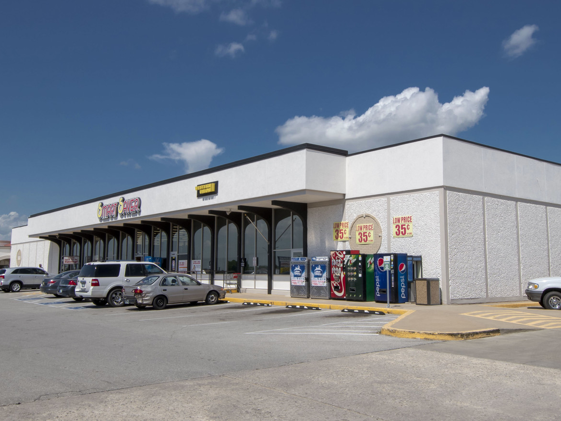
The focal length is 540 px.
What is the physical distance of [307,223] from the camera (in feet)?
83.5

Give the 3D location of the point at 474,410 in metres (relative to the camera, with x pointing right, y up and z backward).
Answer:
(2.16, -2.23, -6.05)

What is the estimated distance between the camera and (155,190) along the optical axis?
1311 inches

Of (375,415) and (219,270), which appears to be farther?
(219,270)

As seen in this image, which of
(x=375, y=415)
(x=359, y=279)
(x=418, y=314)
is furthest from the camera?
(x=359, y=279)

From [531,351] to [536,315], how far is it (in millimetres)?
6353

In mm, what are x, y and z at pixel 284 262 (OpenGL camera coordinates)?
(175, -2526, -26280)

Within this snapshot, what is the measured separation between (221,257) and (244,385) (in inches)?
930

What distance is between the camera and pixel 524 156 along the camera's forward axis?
23.8 metres

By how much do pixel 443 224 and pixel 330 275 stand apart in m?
4.79

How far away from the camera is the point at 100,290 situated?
2164 centimetres

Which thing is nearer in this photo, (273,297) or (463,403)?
(463,403)

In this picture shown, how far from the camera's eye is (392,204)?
71.9 ft

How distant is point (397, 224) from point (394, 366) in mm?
13504

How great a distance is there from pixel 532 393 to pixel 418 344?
13.6 feet

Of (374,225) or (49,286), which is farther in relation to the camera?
(49,286)

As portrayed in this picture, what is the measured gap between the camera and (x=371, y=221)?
892 inches

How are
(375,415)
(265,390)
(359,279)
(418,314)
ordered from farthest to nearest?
(359,279) > (418,314) > (265,390) > (375,415)

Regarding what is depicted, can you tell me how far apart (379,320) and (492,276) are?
27.0ft

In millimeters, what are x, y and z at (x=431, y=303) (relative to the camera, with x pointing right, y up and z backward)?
(5349, -3290, -19294)

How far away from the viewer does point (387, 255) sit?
19804 millimetres

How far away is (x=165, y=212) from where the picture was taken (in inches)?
1260

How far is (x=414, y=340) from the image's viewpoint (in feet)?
38.2
